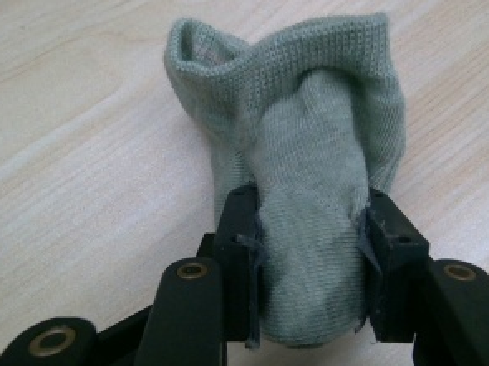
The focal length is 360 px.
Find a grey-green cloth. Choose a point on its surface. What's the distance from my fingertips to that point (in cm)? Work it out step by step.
Where the fingertips would meet: pixel (305, 221), depth ≈ 11.4 cm
Grey-green cloth: pixel (294, 101), depth ≈ 9.7 cm
Forward = object depth − fingertip depth = 9.7 − 11.4 = -1.7 cm
Right of the fingertips ≈ -0.5 cm
Down from the fingertips ≈ -3.3 cm
Total distance = √(forward² + right² + down²) = √((-1.7)² + (-0.5)² + (-3.3)²) = 3.7 cm
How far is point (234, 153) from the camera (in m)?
0.110
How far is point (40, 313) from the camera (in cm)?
11.4
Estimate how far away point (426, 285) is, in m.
0.073
